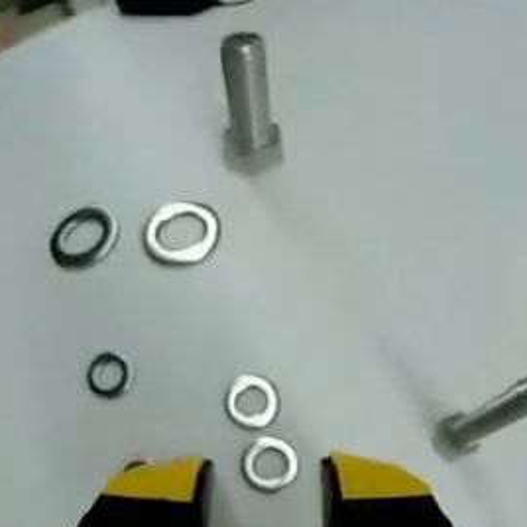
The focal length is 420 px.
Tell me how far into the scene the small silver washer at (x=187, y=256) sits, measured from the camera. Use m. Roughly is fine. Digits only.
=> 0.18
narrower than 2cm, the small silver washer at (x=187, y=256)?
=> Nope
